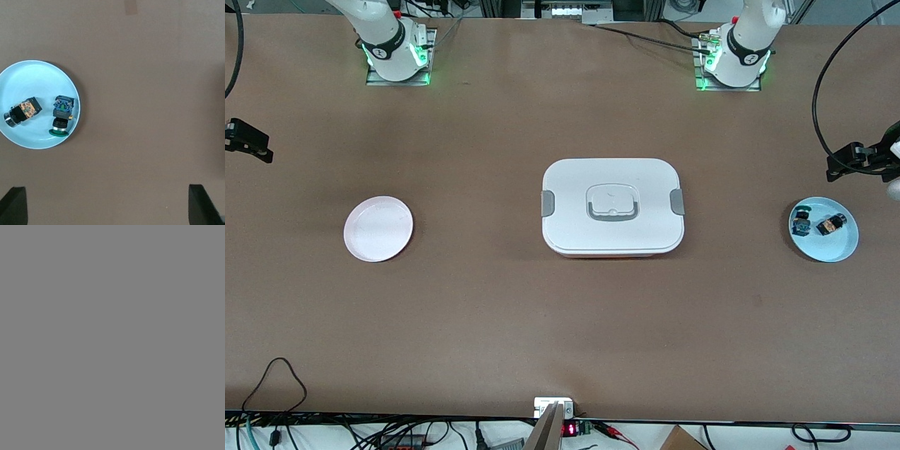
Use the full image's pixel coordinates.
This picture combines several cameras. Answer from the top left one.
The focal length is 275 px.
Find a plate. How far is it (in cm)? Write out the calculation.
Pixel: (33, 81)
Edge pixels: (35, 60), (35, 149)
Size in pixels = 149 - 60 = 89 px
Real size: about 18.4 cm
Depth = focal length * real size / size in pixels = 275 * 18.4 / 89 = 56.9 cm
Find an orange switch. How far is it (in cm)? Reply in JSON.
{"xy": [22, 113], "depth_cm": 54.7}
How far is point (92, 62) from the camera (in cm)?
55.3
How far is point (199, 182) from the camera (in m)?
0.588
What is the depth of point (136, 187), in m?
0.595
